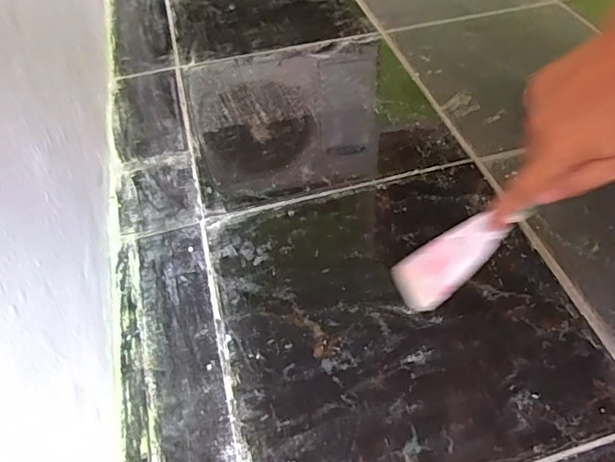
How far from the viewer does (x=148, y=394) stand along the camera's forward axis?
15.40 inches

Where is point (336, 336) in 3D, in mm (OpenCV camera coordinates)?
(25, 88, 410)

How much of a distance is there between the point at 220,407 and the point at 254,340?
0.195 feet

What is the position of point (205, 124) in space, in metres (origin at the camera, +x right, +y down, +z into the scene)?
(-0.123, -0.129, 0.604)

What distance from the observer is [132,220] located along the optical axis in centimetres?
50.9

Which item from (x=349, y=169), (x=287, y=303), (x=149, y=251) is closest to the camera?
(x=287, y=303)

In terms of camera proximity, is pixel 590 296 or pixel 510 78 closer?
pixel 590 296

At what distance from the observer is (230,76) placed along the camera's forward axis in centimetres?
67.0

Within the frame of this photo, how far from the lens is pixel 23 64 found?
0.391m

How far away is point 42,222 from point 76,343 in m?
0.085

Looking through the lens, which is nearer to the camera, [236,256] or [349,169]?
[236,256]

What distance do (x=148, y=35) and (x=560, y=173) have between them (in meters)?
0.649

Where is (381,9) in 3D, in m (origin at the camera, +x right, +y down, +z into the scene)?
(0.116, -0.349, 0.772)

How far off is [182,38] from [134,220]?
36.2 cm

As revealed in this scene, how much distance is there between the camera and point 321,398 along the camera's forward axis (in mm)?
377

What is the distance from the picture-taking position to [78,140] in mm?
479

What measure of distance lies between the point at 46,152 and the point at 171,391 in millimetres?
206

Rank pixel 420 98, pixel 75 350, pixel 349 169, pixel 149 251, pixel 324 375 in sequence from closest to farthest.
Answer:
pixel 75 350 → pixel 324 375 → pixel 149 251 → pixel 349 169 → pixel 420 98

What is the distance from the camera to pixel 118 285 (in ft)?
1.513

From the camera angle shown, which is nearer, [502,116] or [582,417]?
[582,417]

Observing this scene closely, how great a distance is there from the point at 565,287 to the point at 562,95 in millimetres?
182

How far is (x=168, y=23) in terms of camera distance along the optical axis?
2.561 feet

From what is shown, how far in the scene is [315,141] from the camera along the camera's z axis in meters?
0.569
